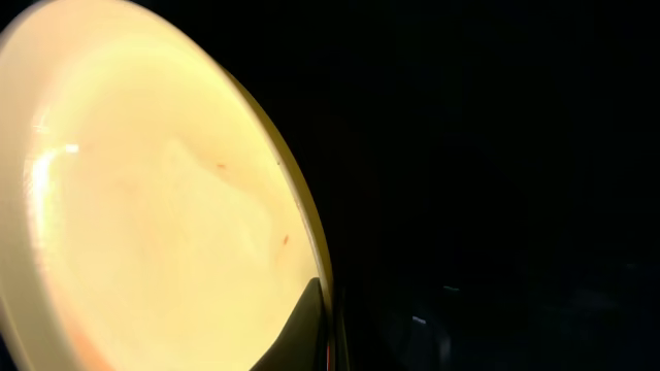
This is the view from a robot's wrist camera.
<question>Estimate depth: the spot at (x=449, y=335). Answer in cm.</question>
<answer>12.5 cm</answer>
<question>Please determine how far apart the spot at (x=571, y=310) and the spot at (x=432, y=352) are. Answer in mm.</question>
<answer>50 mm</answer>
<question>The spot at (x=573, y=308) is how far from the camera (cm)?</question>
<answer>11.1 cm</answer>
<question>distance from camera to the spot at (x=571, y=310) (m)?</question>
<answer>0.112 m</answer>
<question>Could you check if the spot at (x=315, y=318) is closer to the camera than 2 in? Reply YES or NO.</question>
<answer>NO</answer>
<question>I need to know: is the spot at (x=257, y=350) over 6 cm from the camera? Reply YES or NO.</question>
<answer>YES</answer>
